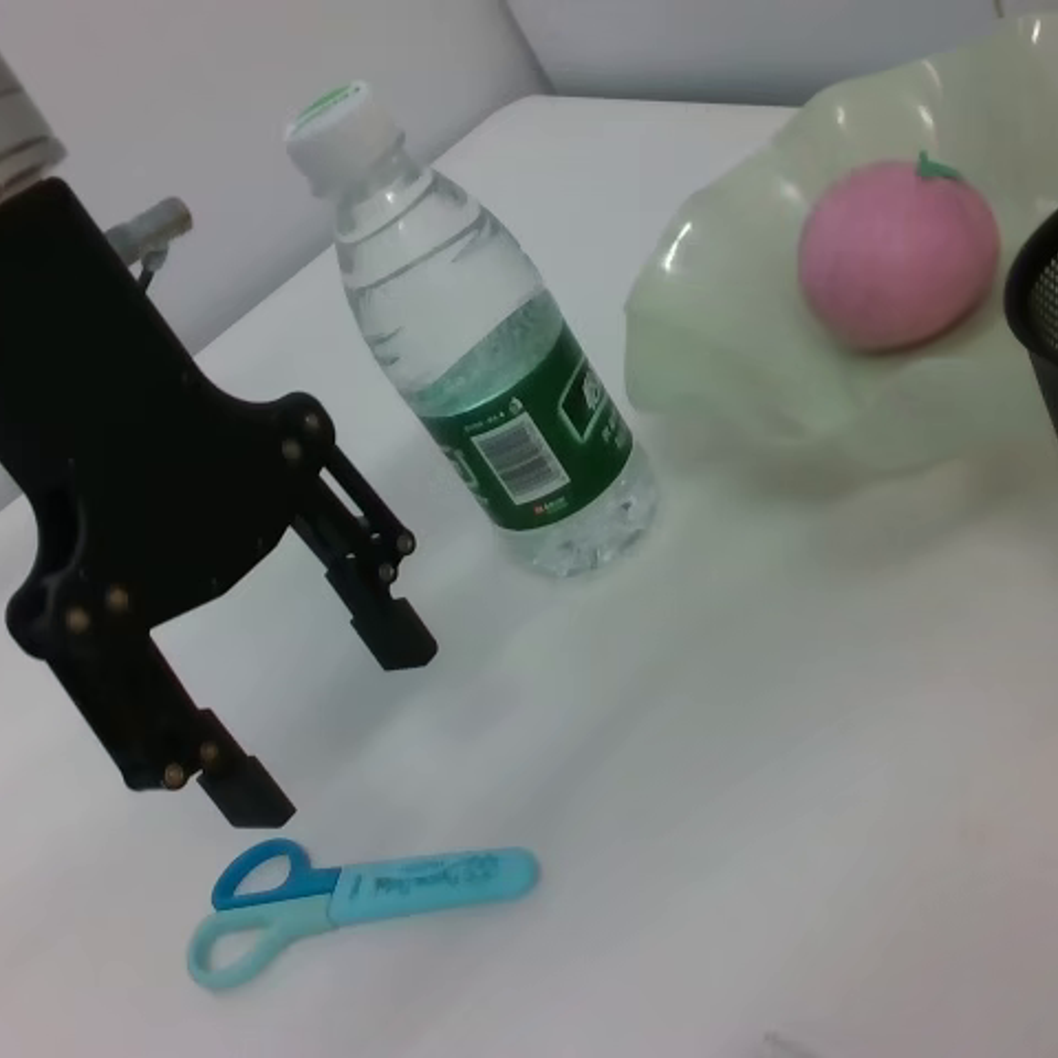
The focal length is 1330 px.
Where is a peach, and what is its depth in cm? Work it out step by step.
Pixel: (900, 247)
Endpoints: (799, 256), (997, 256)
Size in pixels = 997 - 799 = 198 px
True size ≈ 6.4 cm
Depth = focal length · true size / size in pixels = 1330 · 6.4 / 198 = 43.0 cm
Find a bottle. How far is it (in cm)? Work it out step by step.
Pixel: (488, 397)
Endpoints: (324, 95), (605, 564)
Size in pixels = √((605 - 324)² + (564 - 95)²) = 547 px
True size ≈ 18.0 cm
Depth = focal length · true size / size in pixels = 1330 · 18.0 / 547 = 43.8 cm
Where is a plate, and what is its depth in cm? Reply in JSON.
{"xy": [763, 375], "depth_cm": 48.1}
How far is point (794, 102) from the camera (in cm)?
68.7
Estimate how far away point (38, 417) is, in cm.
29.7
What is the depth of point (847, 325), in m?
0.456
